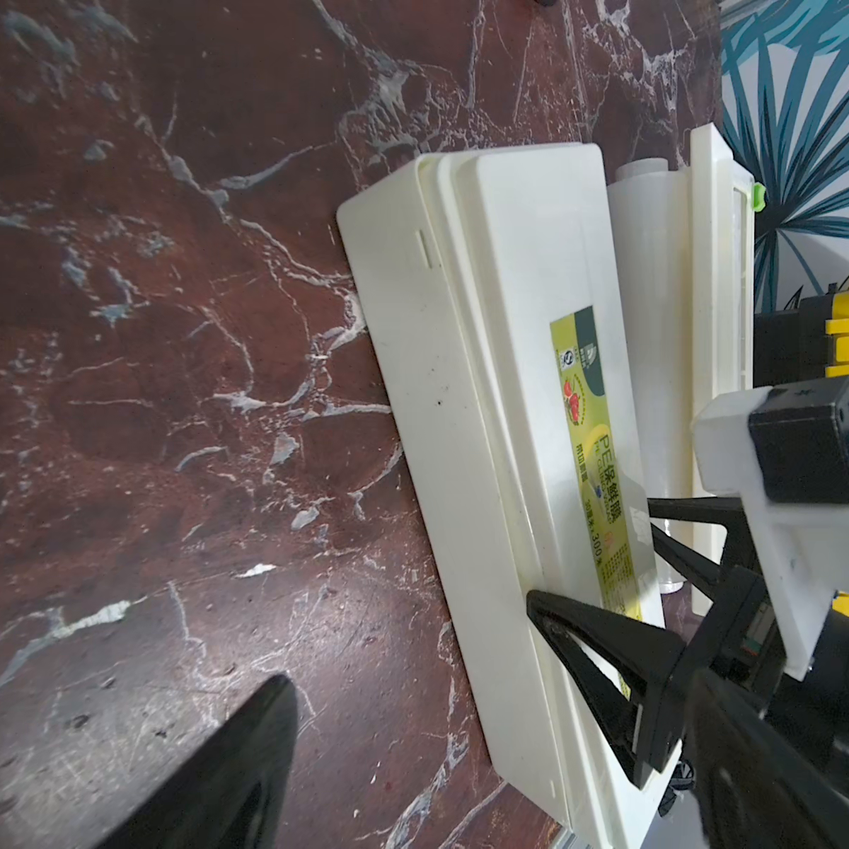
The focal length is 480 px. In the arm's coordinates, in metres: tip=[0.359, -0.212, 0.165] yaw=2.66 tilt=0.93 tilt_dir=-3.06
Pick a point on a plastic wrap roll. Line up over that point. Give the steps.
Plastic wrap roll: pixel (649, 332)
Spot straight below the gripper: (218, 552)
Offset right in the picture ≈ 0.288 m
Offset up in the picture ≈ 0.109 m
Picture right, in the arm's axes = (cos(yaw), sin(yaw)) = (cos(2.66), sin(2.66)) = (-0.886, 0.463)
Picture up, in the arm's axes = (-sin(yaw), cos(yaw)) = (-0.463, -0.886)
Move = offset right × picture right + offset up × picture up = 0.288 × (-0.886, 0.463) + 0.109 × (-0.463, -0.886) = (-0.306, 0.037) m
Target = tip + move = (0.359, -0.212) + (-0.306, 0.037) = (0.053, -0.175) m
Distance to move = √((-0.306)² + 0.037²) = 0.308 m
Lined up already (within 0.02 m)? 0.308 ≥ 0.02, so no
